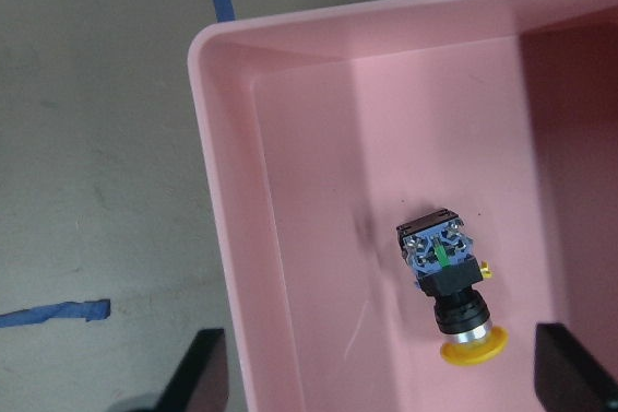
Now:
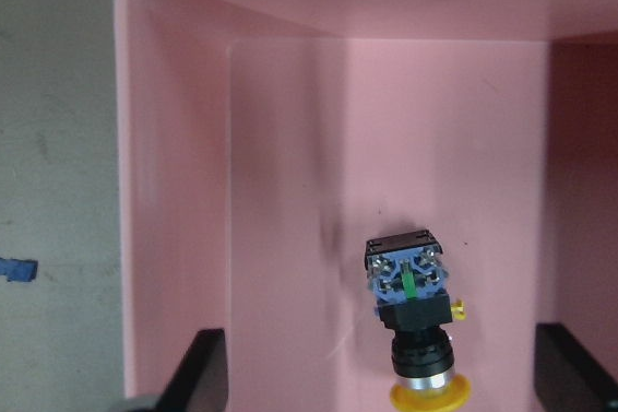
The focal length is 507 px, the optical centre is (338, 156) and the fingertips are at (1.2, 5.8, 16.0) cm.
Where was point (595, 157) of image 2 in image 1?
[571, 125]
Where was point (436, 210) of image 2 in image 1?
[449, 191]
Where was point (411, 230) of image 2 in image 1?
[431, 211]
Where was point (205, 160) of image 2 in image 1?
[254, 181]
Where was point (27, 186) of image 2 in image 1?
[90, 234]
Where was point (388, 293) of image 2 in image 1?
[425, 266]
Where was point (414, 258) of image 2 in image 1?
[441, 232]
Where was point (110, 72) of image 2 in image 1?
[149, 121]
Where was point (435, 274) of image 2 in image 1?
[461, 242]
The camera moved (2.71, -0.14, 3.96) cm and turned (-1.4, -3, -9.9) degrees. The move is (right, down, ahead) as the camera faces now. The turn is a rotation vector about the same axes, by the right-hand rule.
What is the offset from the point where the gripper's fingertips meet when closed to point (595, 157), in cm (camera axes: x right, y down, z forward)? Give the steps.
In image 1: (571, 125)
Lens distortion: small
Without the rotation = (571, 125) rotated by (1.4, 3, 9.9) degrees = (607, 156)
Parallax in x = 607 - 595 = 12 px
Pixels from centre = 607 - 338 = 269 px
Depth = (focal length × move right - pixels from centre × move ahead) / parallax = (507 × 2.71 - 269 × 3.96) / 12 = (1373.97 - 1065.24) / 12 = 308.73 / 12 = 25.7 cm
Right of the camera = (x - centre x) × depth / focal length = (595 - 338) × 25.7 / 507 = 13.0 cm
Down from the camera = (y - centre y) × depth / focal length = (157 - 156) × 25.7 / 507 = 0.1 cm
From the fingertips = (right, down, depth) - fingertips = (13.0, 0.1, 25.7) - (1.2, 5.8, 16.0) = (11.8, -5.7, 9.7) cm
Between the fingers? no
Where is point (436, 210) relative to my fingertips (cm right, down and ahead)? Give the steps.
In image 1: (449, 191)
Lens distortion: small
Without the rotation = (449, 191) rotated by (1.4, 3, 9.9) degrees = (470, 200)
Parallax in x = 470 - 436 = 34 px
Pixels from centre = 470 - 338 = 132 px
Depth = (focal length × move right - pixels from centre × move ahead) / parallax = (507 × 2.71 - 132 × 3.96) / 34 = (1373.97 - 522.72) / 34 = 851.25 / 34 = 25.0 cm
Right of the camera = (x - centre x) × depth / focal length = (436 - 338) × 25.0 / 507 = 4.8 cm
Down from the camera = (y - centre y) × depth / focal length = (210 - 156) × 25.0 / 507 = 2.7 cm
From the fingertips = (right, down, depth) - fingertips = (4.8, 2.7, 25.0) - (1.2, 5.8, 16.0) = (3.6, -3.1, 9.0) cm
Between the fingers? no
